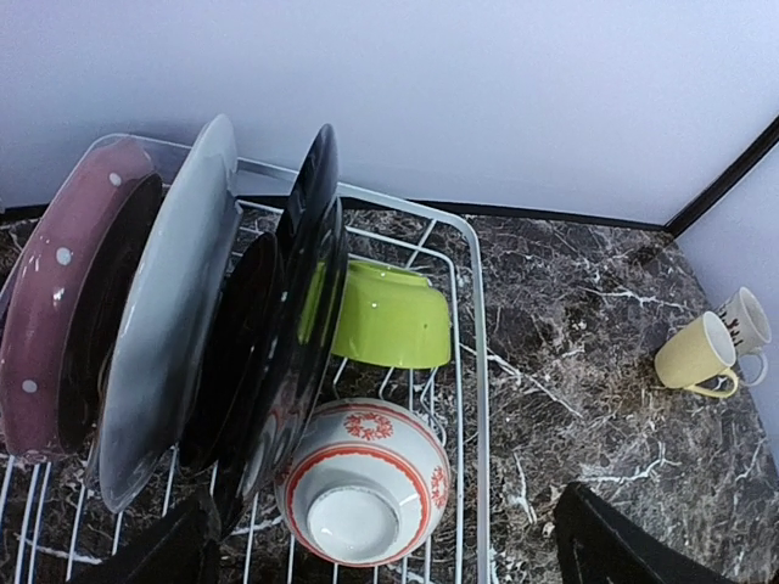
If the camera pans left, will the pink dotted plate at [49, 292] drift toward the middle of the frame? Yes
Is the horizontal gap from the pale plate at [171, 316] to the left edge bigger than half the image width? No
